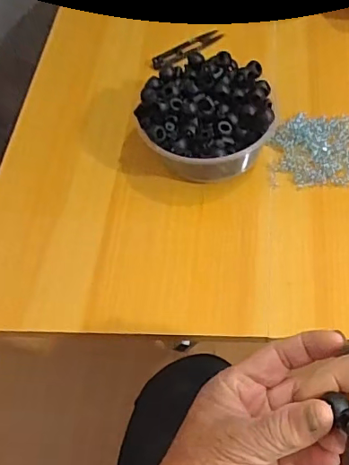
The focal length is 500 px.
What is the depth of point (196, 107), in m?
0.48
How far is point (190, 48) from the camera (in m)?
0.63
